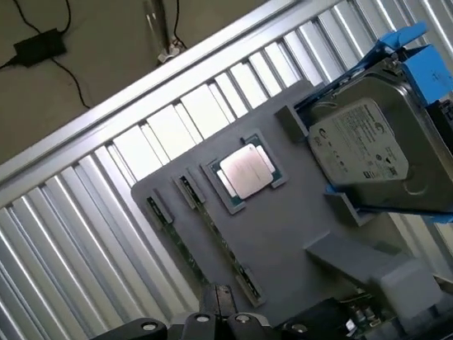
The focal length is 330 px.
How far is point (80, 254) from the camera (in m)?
0.331
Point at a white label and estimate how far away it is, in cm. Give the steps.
Position in the image: (355, 146)
Endpoints: (338, 111), (373, 181)
Size in the image = √((373 − 338)² + (181 − 111)²) = 78 px
True size ≈ 6.0 cm
Depth = focal length × true size / size in the image = 330 × 6.0 / 78 = 25.4 cm
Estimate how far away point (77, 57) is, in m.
1.155
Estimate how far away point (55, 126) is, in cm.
117.2
